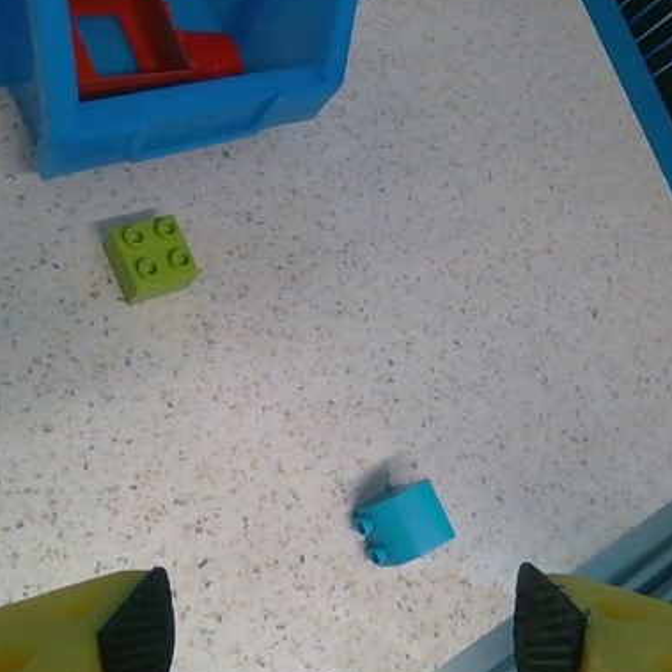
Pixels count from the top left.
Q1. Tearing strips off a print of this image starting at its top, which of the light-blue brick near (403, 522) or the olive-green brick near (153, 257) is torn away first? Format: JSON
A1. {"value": "the olive-green brick"}

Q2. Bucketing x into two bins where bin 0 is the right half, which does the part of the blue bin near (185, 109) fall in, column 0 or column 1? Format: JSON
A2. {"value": "column 1"}

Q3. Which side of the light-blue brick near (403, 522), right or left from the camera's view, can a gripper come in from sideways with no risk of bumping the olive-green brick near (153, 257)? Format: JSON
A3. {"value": "right"}

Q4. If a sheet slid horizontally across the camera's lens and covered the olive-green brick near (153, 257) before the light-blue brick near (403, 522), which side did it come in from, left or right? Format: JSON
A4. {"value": "left"}

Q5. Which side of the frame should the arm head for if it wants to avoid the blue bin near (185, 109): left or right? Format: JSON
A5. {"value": "right"}

